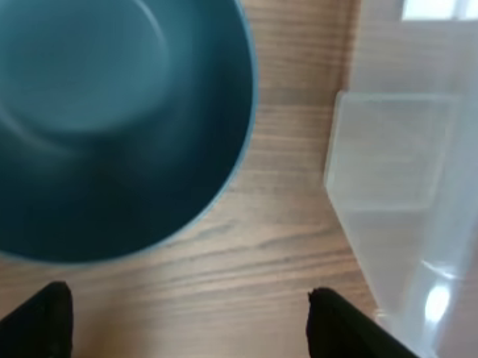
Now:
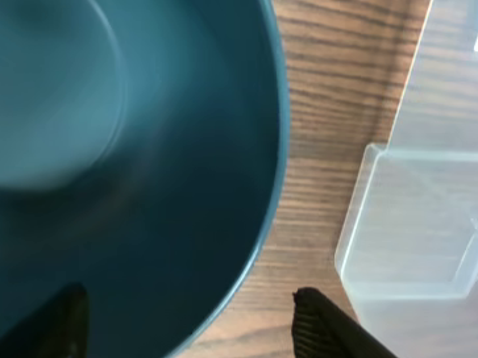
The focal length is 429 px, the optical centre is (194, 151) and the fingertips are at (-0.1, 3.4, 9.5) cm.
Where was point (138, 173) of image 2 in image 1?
[176, 117]
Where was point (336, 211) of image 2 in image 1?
[320, 144]
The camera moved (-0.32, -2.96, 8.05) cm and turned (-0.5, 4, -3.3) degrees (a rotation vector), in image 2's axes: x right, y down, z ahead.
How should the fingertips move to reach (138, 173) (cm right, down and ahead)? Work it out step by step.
Match in image 1: (176, 117)
Lens distortion: small
With the camera's turn undone = (176, 117) rotated by (0.5, -4, 3.3) degrees = (148, 111)
Disparity in y = 111 - 173 = -62 px
Pixels from centre = 111 - 151 = -40 px
Depth = (focal length * move down - pixels from centre * move ahead) / disparity = (429 * (-2.96) - (-40) * 8.05) / (-62) = (-1269.84 - (-322)) / (-62) = -947.84 / (-62) = 15.3 cm
Right of the camera = (x - centre x) * depth / focal length = (138 - 194) * 15.3 / 429 = -2.0 cm
Down from the camera = (y - centre y) * depth / focal length = (173 - 151) * 15.3 / 429 = 0.8 cm
Offset = (right, down, depth) - fingertips = (-2.0, 0.8, 15.3) - (-0.1, 3.4, 9.5) = (-1.9, -2.6, 5.8) cm
Between the fingers? no
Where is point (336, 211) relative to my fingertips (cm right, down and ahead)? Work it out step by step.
Match in image 1: (320, 144)
Lens distortion: small
With the camera's turn undone = (320, 144) rotated by (0.5, -4, 3.3) degrees = (288, 147)
Disparity in y = 147 - 211 = -64 px
Pixels from centre = 147 - 151 = -4 px
Depth = (focal length * move down - pixels from centre * move ahead) / disparity = (429 * (-2.96) - (-4) * 8.05) / (-64) = (-1269.84 - (-32.2)) / (-64) = -1237.64 / (-64) = 19.3 cm
Right of the camera = (x - centre x) * depth / focal length = (336 - 194) * 19.3 / 429 = 6.4 cm
Down from the camera = (y - centre y) * depth / focal length = (211 - 151) * 19.3 / 429 = 2.7 cm
Offset = (right, down, depth) - fingertips = (6.4, 2.7, 19.3) - (-0.1, 3.4, 9.5) = (6.5, -0.7, 9.8) cm
Between the fingers? no
